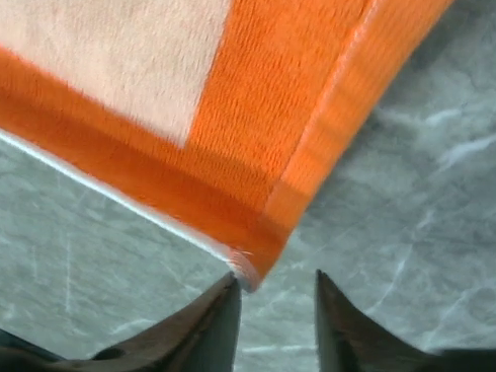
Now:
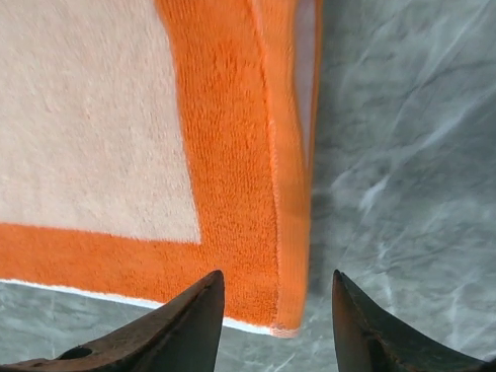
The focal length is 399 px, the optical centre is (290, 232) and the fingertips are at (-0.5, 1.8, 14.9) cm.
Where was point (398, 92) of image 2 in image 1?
out of view
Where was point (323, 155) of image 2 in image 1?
[443, 76]
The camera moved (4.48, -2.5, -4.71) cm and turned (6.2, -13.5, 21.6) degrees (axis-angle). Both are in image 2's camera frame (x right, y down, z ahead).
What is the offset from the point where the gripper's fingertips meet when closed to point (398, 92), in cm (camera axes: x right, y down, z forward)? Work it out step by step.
Match in image 1: out of view, so can't triangulate
Estimated depth: about 14.7 cm
Right of the camera = (x - centre x) * depth / focal length = (398 - 290) * 14.7 / 399 = 4.0 cm
Down from the camera = (y - centre y) * depth / focal length = (92 - 232) * 14.7 / 399 = -5.2 cm
From the fingertips = (right, down, depth) - fingertips = (4.0, -5.2, 14.7) - (-0.5, 1.8, 14.9) = (4.5, -7.0, -0.2) cm
Between the fingers? no
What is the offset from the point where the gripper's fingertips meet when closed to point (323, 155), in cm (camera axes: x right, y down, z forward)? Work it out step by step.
Match in image 1: (443, 76)
Lens distortion: small
Corrected for the turn = (443, 76) rotated by (-6.2, 13.5, -21.6) degrees = (483, 44)
Disparity in x = 483 - 323 = 160 px
Pixels from centre = 483 - 290 = 193 px
Depth = (focal length * move right - pixels from centre * move ahead) / disparity = (399 * 4.48 - 193 * (-4.71)) / 160 = (1787.52 - (-909.03)) / 160 = 2696.55 / 160 = 16.9 cm
Right of the camera = (x - centre x) * depth / focal length = (323 - 290) * 16.9 / 399 = 1.4 cm
Down from the camera = (y - centre y) * depth / focal length = (155 - 232) * 16.9 / 399 = -3.3 cm
From the fingertips = (right, down, depth) - fingertips = (1.4, -3.3, 16.9) - (-0.5, 1.8, 14.9) = (1.9, -5.1, 2.0) cm
Between the fingers? no
